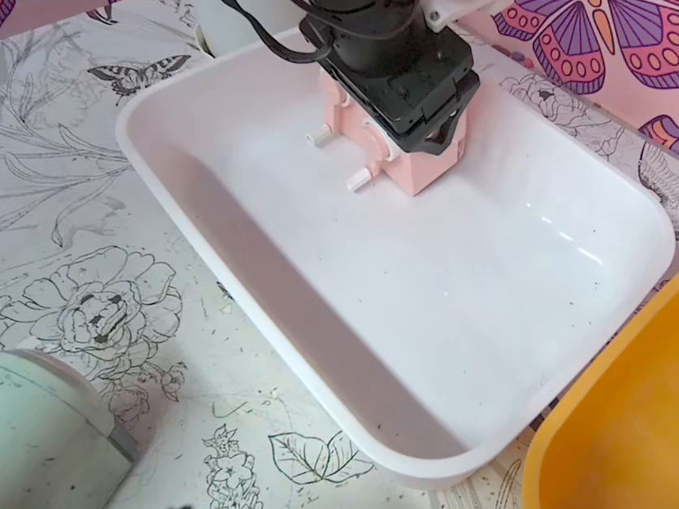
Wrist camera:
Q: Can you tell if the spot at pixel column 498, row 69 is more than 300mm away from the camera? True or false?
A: true
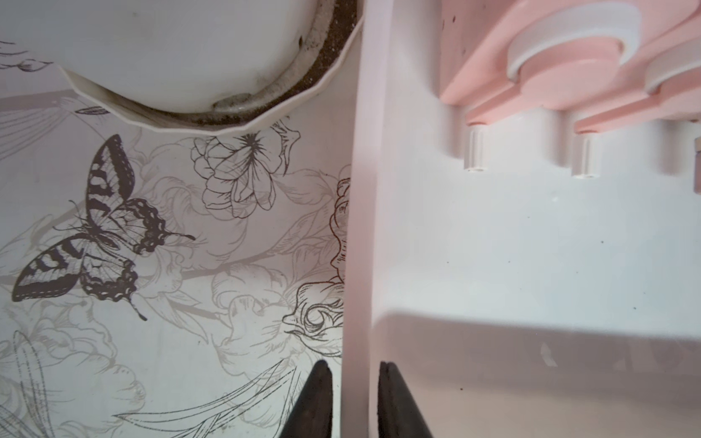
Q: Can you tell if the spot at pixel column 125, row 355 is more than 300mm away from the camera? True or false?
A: false
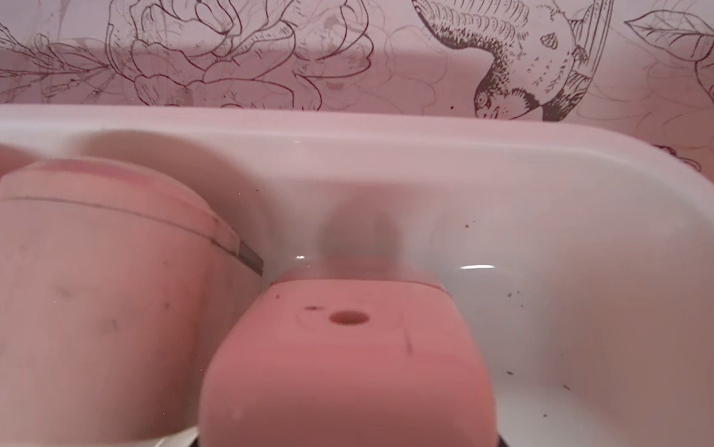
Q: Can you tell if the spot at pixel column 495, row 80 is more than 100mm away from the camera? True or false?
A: true
